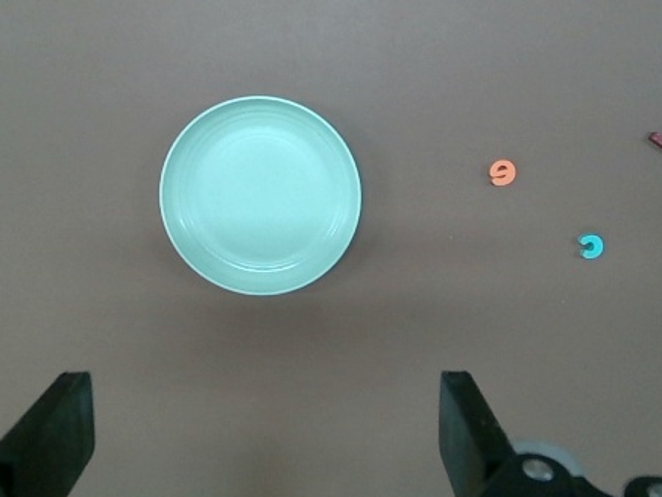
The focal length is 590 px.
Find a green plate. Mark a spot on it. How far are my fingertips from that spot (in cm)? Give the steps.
Where the fingertips would meet: at (268, 384), depth ~ 16.4 cm
Green plate: at (258, 186), depth ~ 59.2 cm
Forward = object depth - fingertip depth = 59.2 - 16.4 = 42.8 cm
Right of the fingertips ~ -3.6 cm
Down from the fingertips ~ -3.8 cm
Total distance = sqrt(forward**2 + right**2 + down**2) = sqrt(42.8**2 + (-3.6)**2 + (-3.8)**2) = 43.1 cm
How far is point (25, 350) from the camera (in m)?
0.623
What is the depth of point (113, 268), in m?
0.611
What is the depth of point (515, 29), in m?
0.575
